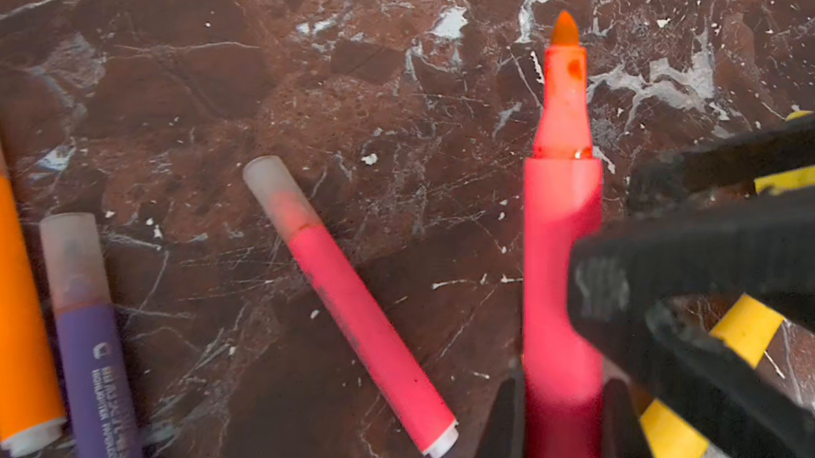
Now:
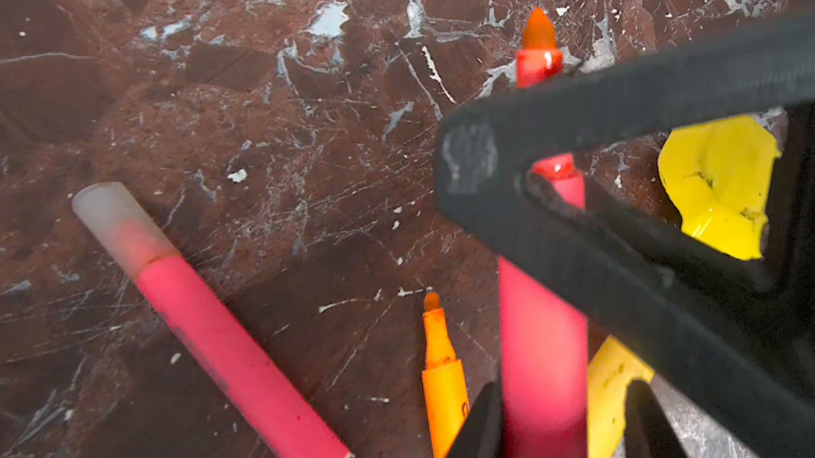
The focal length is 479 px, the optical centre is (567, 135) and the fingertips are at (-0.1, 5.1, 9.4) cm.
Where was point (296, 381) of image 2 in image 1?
[412, 348]
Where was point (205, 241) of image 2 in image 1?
[341, 214]
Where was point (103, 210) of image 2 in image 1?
[265, 180]
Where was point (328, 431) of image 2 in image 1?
[437, 397]
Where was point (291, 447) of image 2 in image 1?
[407, 406]
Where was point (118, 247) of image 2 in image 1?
[275, 213]
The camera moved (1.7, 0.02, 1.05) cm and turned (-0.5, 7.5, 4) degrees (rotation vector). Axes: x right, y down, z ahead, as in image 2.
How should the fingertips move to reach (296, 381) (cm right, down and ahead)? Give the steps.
Same point in image 1: (412, 348)
Lens distortion: small
Without the rotation = (412, 348) rotated by (0.5, -7.5, -4) degrees = (356, 367)
Disparity in x = 356 - 296 = 60 px
Pixels from centre = 356 - 567 = -211 px
Depth = (focal length · move right - pixels from centre · move ahead) / disparity = (479 · 1.7 - (-211) · 1.05) / 60 = (814.3 - (-221.55)) / 60 = 1035.85 / 60 = 17.3 cm
Right of the camera ≈ -9.8 cm
Down from the camera ≈ 8.3 cm
Offset = (right, down, depth) - fingertips = (-9.8, 8.3, 17.3) - (-0.1, 5.1, 9.4) = (-9.7, 3.2, 7.9) cm
Between the fingers? no
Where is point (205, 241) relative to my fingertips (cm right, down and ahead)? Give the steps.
Same point in image 1: (341, 214)
Lens distortion: small
Without the rotation = (341, 214) rotated by (0.5, -7.5, -4) degrees = (266, 234)
Disparity in x = 266 - 205 = 61 px
Pixels from centre = 266 - 567 = -301 px
Depth = (focal length · move right - pixels from centre · move ahead) / disparity = (479 · 1.7 - (-301) · 1.05) / 61 = (814.3 - (-316.05)) / 61 = 1130.35 / 61 = 18.5 cm
Right of the camera ≈ -14.0 cm
Down from the camera ≈ 3.8 cm
Offset = (right, down, depth) - fingertips = (-14.0, 3.8, 18.5) - (-0.1, 5.1, 9.4) = (-13.9, -1.3, 9.1) cm
Between the fingers? no
